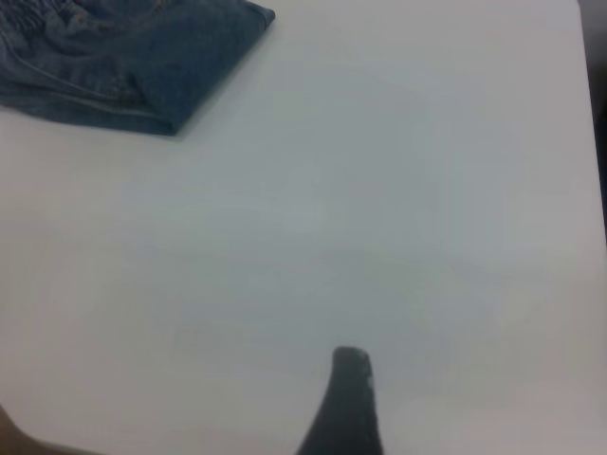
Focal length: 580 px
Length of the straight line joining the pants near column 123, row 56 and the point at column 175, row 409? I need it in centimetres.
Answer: 32.7 cm.
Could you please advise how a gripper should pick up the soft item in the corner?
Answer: Pinch a fold of the fabric gently but firmly, then lift it slowly so it doesn't slip.
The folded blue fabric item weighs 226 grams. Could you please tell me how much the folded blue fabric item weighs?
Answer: The folded blue fabric item weighs 226 grams.
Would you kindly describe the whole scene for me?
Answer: A folded piece of dark blue, denim-like fabric lies at the upper left of a smooth, pale surface. Most of the surface is empty, and a blurry dark shape pokes in from the bottom edge. There are darker areas beyond the surface at the right edge and the lower left.
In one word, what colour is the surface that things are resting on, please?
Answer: White
